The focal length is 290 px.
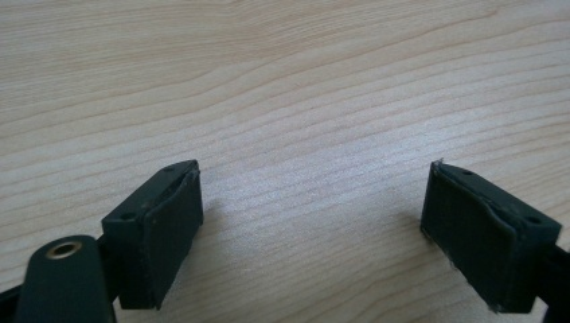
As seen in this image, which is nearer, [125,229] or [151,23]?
[125,229]

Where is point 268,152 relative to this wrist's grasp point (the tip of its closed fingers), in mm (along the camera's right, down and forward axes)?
(-17, -11, 7)

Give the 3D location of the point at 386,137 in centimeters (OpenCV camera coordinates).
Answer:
(4.3, -1.0, 12.5)

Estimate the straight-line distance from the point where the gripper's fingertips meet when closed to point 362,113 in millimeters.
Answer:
41

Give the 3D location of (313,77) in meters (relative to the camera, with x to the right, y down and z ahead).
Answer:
(0.014, -0.040, 0.139)

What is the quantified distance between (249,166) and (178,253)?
50mm

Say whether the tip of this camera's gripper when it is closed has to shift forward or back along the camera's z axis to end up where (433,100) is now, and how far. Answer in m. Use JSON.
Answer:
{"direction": "forward", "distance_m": 0.021}

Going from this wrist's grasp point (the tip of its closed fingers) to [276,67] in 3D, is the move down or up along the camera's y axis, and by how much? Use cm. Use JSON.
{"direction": "up", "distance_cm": 5.3}

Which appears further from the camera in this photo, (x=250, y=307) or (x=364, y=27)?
(x=364, y=27)

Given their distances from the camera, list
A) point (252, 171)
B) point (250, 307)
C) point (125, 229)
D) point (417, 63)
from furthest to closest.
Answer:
point (417, 63) → point (252, 171) → point (250, 307) → point (125, 229)

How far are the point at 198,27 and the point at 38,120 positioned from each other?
0.085 meters

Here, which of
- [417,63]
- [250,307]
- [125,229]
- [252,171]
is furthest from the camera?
[417,63]

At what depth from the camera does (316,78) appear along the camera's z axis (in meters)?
0.138

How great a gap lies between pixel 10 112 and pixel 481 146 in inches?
8.09

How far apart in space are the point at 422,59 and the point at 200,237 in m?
0.132

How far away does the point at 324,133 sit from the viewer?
0.125 metres

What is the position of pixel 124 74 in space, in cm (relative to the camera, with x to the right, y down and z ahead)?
(-7.6, -4.1, 13.8)

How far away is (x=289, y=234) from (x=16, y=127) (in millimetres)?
125

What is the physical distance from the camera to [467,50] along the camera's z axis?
0.486 ft

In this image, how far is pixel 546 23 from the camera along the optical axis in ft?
0.516

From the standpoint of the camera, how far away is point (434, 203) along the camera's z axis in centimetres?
8.6

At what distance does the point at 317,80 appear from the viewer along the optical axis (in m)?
0.138

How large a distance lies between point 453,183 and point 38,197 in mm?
143

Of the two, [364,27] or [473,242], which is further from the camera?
[364,27]

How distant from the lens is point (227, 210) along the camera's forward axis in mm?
111

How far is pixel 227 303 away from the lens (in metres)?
0.097

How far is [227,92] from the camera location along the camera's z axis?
0.440 ft
